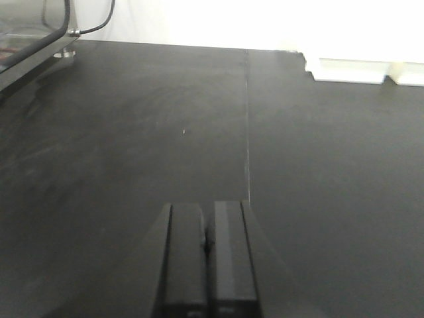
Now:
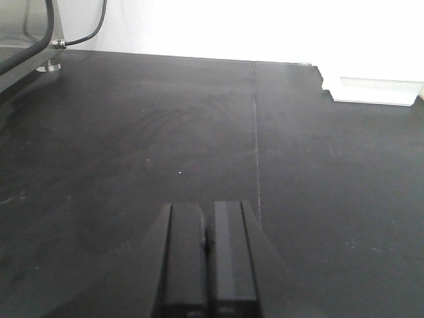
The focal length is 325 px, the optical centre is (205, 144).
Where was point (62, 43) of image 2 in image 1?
[77, 32]
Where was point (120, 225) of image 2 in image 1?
[138, 165]
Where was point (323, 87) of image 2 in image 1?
[306, 69]
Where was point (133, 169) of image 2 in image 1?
[145, 129]
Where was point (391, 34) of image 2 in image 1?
[368, 24]
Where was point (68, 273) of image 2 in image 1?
[101, 194]
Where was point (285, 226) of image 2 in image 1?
[268, 166]
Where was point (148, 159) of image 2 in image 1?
[157, 122]
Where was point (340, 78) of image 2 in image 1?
[319, 59]
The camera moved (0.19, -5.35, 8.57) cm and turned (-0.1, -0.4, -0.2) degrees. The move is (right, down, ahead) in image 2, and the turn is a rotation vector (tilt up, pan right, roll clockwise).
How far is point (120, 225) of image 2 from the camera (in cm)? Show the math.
Same point in image 1: (138, 165)
Lens distortion: small
Without the rotation = (138, 165) rotated by (0.1, 0.4, 0.2) degrees = (140, 164)
Disparity in y = 164 - 225 = -61 px
Pixels from centre = 164 - 144 = 20 px
Depth = (focal length * move down - pixels from centre * move ahead) / disparity = (325 * (-5.35) - 20 * 8.57) / (-61) = (-1738.75 - 171.4) / (-61) = -1910.15 / (-61) = 31.3 cm
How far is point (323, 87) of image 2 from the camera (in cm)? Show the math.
Same point in image 1: (306, 69)
Lens distortion: small
Without the rotation = (306, 69) rotated by (0.1, 0.4, 0.2) degrees = (309, 69)
Disparity in y = 69 - 87 = -18 px
Pixels from centre = 69 - 144 = -75 px
Depth = (focal length * move down - pixels from centre * move ahead) / disparity = (325 * (-5.35) - (-75) * 8.57) / (-18) = (-1738.75 - (-642.75)) / (-18) = -1096 / (-18) = 60.9 cm
